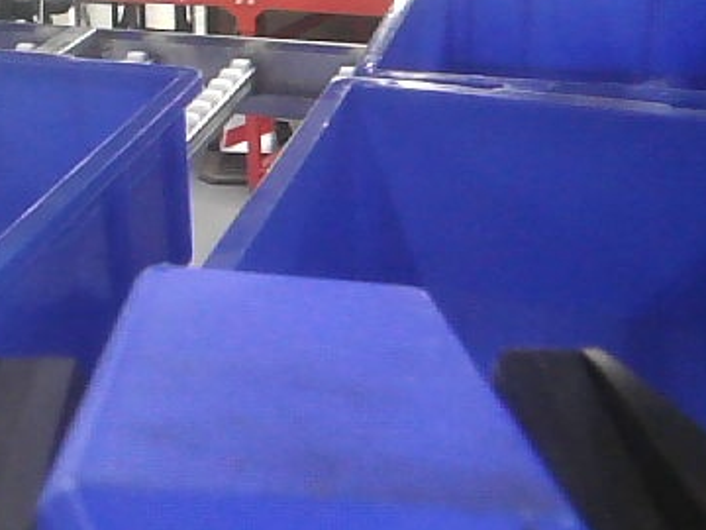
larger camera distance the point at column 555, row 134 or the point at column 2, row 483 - the point at column 555, row 134
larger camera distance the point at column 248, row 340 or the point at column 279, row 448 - the point at column 248, row 340
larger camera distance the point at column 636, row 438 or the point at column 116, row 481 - the point at column 636, row 438
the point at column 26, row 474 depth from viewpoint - 8.7 cm
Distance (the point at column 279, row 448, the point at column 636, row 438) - 3.7 cm
